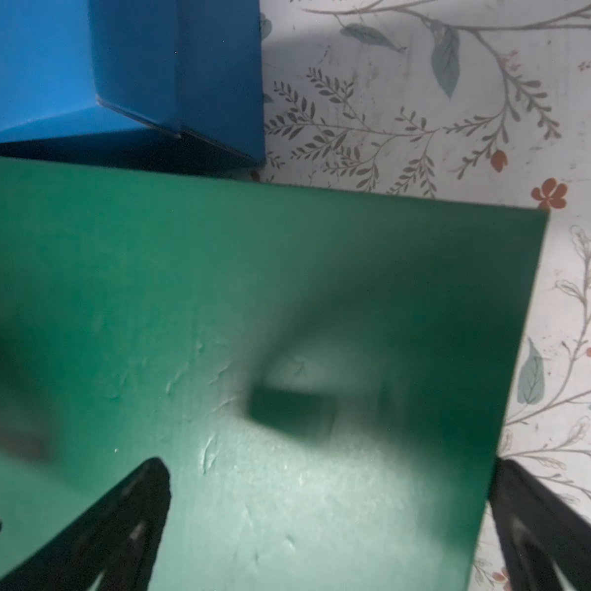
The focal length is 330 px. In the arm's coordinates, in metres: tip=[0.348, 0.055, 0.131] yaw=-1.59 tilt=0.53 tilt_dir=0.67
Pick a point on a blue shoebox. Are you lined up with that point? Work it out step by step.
Blue shoebox: at (112, 82)
Going straight down, the gripper lands at: (341, 467)
Offset right in the picture ≈ -0.098 m
Offset up in the picture ≈ 0.124 m
Picture right, in the arm's axes = (cos(yaw), sin(yaw)) = (cos(-1.59), sin(-1.59)) = (-0.019, -1.000)
Picture up, in the arm's axes = (-sin(yaw), cos(yaw)) = (1.000, -0.019)
Move = offset right * picture right + offset up * picture up = -0.098 * (-0.019, -1.000) + 0.124 * (1.000, -0.019) = (0.126, 0.096) m
New position = tip + move = (0.348, 0.055) + (0.126, 0.096) = (0.474, 0.151) m
Length of the move = sqrt(0.126^2 + 0.096^2) = 0.158 m
Lined up (within 0.02 m)? 0.158 >= 0.02, so no
